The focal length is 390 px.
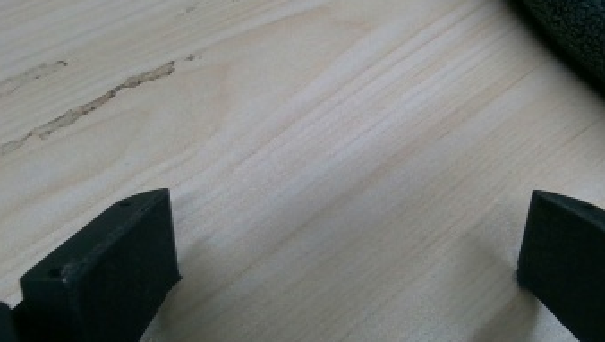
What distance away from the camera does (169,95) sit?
0.127 m

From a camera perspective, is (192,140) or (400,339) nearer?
(400,339)

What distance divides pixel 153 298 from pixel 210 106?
0.218ft

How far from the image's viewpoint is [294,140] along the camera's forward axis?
0.117 m

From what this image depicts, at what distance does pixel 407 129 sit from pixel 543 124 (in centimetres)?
4.3

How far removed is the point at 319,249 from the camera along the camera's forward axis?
0.330 ft

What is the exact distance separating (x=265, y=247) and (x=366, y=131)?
4.6cm

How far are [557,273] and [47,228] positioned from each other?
0.124 meters

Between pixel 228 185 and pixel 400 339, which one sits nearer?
pixel 400 339

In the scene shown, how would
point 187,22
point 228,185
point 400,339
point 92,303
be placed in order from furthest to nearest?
point 187,22, point 228,185, point 400,339, point 92,303

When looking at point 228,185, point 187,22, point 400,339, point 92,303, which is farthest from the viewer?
point 187,22

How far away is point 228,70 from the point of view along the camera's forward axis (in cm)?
13.2

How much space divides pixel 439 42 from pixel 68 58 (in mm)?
129

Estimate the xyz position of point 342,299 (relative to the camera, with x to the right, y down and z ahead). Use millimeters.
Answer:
(10, 32, 94)

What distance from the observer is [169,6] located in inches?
5.84

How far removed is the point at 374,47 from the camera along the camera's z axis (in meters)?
0.135

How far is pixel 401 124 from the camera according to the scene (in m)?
0.119

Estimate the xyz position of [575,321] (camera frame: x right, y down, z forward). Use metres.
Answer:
(0.052, 0.028, 0.071)

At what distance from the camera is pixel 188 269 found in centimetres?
9.9

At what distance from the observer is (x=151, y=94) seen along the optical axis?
0.419 feet

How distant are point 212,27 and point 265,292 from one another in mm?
97

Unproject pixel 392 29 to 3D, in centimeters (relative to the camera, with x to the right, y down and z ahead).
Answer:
(3.3, -5.1, 14.0)
